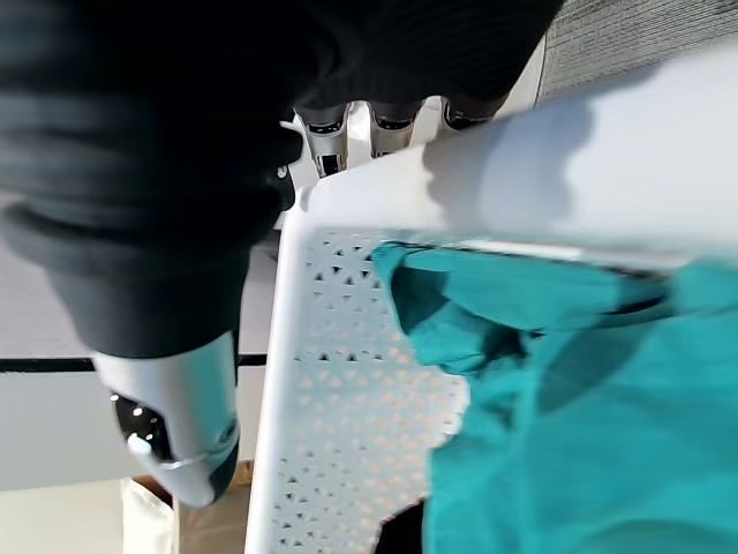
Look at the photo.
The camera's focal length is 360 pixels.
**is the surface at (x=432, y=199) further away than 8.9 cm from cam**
yes

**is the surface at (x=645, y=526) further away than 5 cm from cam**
yes

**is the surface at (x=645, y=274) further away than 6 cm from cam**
yes

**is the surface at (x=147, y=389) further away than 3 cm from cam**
yes

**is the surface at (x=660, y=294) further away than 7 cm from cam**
yes

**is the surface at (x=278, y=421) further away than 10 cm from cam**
yes

